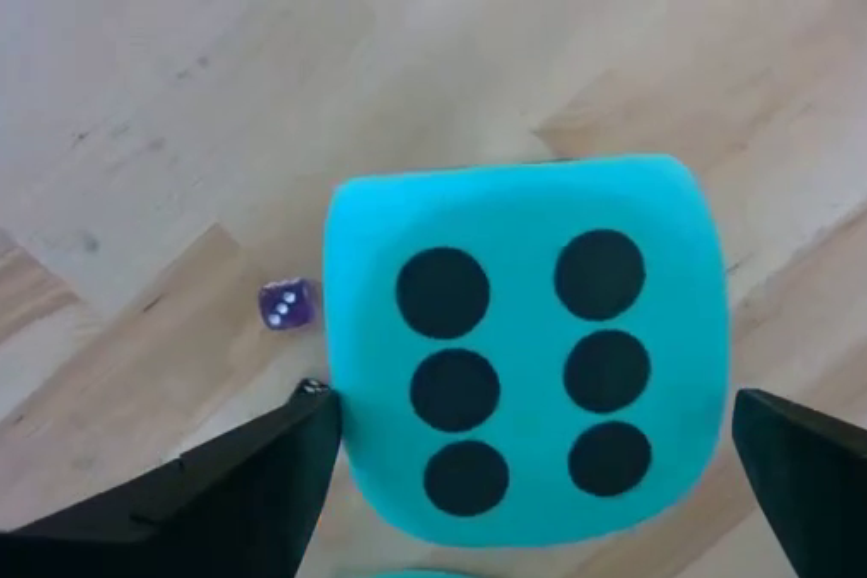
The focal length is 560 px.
To face the teal die head-on, the hand should translate 4 mm to the left and 12 mm up.
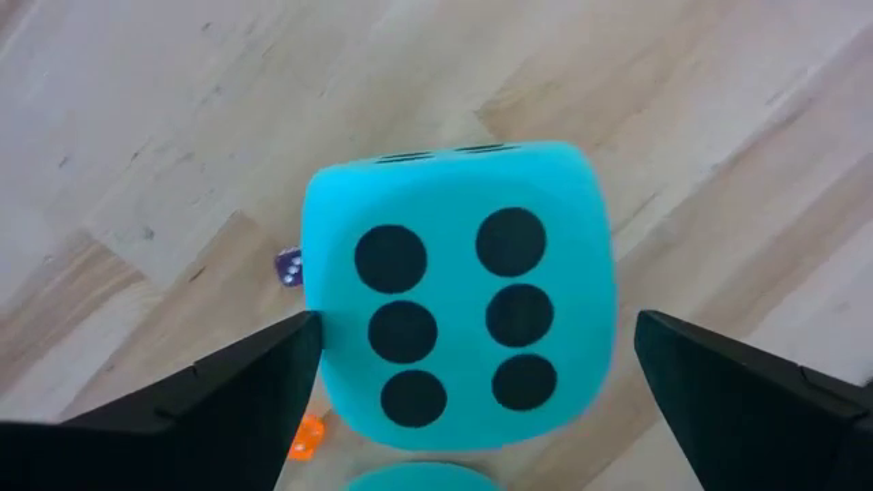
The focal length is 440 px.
To face the teal die located at (x=457, y=295) head-on, the hand should translate 6 mm to the left and 6 mm up.
